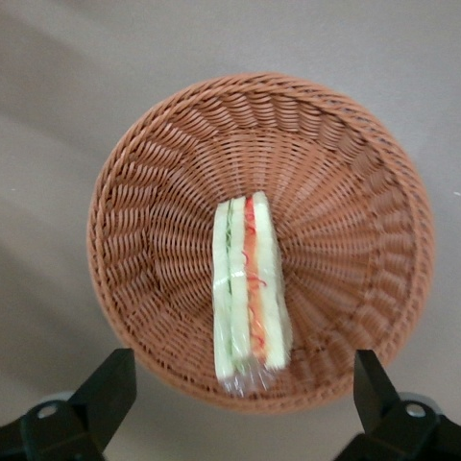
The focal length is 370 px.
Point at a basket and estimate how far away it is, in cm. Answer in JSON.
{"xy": [351, 173], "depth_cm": 34.0}
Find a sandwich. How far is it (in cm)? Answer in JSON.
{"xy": [247, 283], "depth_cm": 28.0}
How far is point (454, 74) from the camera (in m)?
0.32
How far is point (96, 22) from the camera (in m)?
0.33
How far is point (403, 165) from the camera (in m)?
0.29
